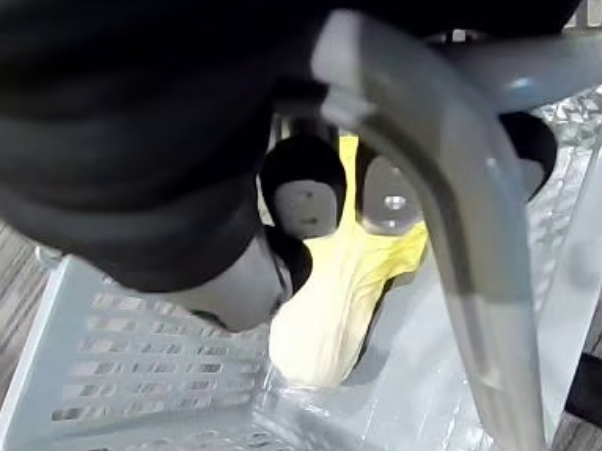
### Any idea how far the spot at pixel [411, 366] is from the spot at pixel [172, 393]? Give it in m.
0.189

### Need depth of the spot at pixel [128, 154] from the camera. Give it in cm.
5.3

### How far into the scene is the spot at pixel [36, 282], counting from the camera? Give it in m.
0.856

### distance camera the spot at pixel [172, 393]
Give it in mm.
356

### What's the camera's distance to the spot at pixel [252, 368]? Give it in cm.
40.7

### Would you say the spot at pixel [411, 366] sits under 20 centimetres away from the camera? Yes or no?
No

